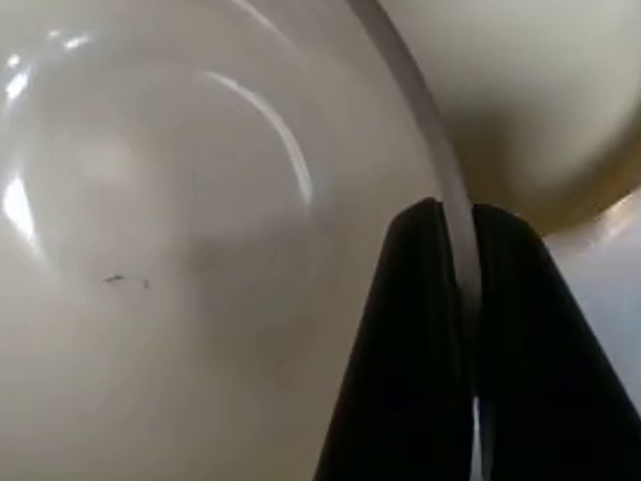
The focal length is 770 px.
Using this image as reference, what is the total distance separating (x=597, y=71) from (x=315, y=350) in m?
0.132

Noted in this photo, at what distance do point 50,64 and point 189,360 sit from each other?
0.074 metres

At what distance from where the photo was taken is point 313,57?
0.152m

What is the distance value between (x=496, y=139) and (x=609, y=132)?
36 millimetres

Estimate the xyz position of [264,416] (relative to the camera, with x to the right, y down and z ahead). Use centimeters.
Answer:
(-1.2, 3.9, 17.4)

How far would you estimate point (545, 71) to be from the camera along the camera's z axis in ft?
0.783

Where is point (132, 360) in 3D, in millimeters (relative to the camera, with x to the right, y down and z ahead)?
(-44, 28, 187)

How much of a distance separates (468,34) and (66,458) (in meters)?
0.170

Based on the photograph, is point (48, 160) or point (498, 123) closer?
point (48, 160)

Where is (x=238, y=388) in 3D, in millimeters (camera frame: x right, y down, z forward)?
(-18, 34, 179)

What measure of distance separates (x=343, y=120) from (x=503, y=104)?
0.107 meters

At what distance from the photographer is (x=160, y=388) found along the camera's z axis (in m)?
0.185

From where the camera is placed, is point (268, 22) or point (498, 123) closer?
point (268, 22)

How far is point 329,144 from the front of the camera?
161 millimetres

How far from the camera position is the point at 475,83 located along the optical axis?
247mm

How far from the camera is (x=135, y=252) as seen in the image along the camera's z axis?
186 millimetres

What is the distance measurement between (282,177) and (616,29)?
0.409ft

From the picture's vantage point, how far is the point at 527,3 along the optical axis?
0.238 metres

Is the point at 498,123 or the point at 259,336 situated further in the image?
the point at 498,123

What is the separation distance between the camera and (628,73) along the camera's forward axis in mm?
229

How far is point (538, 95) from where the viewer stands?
240mm
